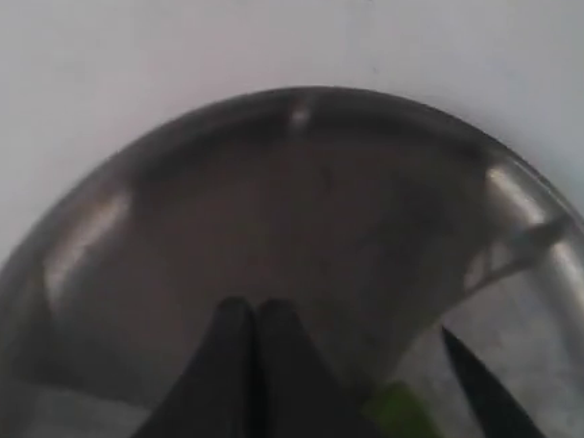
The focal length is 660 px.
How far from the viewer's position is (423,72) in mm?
305

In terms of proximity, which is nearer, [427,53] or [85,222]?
[85,222]

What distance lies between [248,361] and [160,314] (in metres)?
0.138

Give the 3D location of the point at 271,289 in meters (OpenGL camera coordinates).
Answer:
(-0.008, -0.026, -0.245)

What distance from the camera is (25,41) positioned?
23.7cm

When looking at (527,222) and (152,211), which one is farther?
(527,222)

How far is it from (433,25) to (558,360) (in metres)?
0.156

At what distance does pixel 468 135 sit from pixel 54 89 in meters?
0.172

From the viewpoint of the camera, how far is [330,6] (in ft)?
0.968

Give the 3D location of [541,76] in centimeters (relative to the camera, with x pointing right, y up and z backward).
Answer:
(12.1, 7.0, -33.1)

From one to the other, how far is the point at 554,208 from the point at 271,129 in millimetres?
129

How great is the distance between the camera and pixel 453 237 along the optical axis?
28.0cm

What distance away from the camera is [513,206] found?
290 millimetres

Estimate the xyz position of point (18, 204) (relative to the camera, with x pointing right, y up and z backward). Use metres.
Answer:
(-0.093, 0.005, -0.220)

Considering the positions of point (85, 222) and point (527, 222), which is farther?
point (527, 222)

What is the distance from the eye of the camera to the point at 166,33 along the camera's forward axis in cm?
26.0

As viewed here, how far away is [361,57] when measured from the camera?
0.963ft

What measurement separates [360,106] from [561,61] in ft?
0.430

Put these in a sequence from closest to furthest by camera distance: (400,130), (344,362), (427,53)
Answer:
1. (344,362)
2. (400,130)
3. (427,53)

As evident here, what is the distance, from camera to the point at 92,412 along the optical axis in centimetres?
21.0

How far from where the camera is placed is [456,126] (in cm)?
29.1

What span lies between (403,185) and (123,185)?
0.115 m

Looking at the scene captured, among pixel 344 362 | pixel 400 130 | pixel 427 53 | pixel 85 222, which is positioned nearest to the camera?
pixel 85 222
